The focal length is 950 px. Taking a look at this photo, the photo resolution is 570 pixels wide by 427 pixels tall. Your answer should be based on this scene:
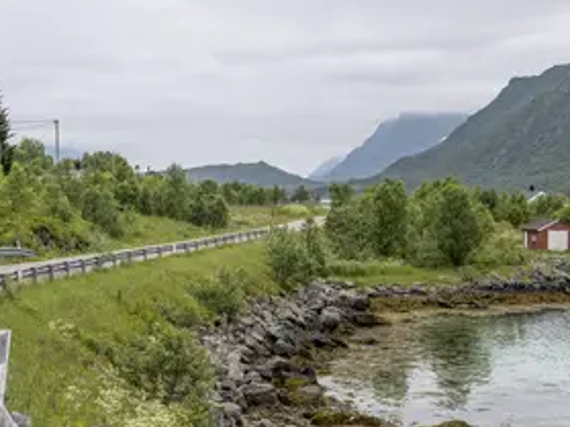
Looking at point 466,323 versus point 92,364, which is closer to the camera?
point 92,364

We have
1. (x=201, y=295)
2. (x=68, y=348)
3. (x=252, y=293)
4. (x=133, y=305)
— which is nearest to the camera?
(x=68, y=348)

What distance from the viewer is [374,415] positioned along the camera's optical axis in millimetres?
41463

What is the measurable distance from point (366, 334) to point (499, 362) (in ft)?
44.6

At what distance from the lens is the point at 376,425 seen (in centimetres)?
3912

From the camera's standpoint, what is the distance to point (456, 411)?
43.1 meters

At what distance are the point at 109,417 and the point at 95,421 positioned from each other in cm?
52

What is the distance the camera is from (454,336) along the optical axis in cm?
6842

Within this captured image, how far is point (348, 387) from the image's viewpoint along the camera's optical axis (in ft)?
160

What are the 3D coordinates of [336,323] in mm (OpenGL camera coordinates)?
(3689, -8013, -68539)

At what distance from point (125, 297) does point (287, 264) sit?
3339 centimetres

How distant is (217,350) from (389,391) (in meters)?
8.91

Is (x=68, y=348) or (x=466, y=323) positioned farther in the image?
(x=466, y=323)

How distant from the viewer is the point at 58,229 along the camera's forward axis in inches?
3217

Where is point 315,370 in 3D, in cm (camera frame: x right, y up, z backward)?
(169, -879, -5269)

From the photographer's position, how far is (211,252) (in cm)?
7522

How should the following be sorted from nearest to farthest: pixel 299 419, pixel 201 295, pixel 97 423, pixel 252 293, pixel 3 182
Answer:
pixel 97 423
pixel 299 419
pixel 201 295
pixel 252 293
pixel 3 182

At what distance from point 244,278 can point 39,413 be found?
1960 inches

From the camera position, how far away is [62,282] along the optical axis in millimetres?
43946

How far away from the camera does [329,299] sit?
76592 millimetres

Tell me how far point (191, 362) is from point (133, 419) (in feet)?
35.4

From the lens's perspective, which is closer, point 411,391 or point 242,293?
point 411,391

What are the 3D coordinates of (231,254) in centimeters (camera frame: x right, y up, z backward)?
(-413, -329, -7620)
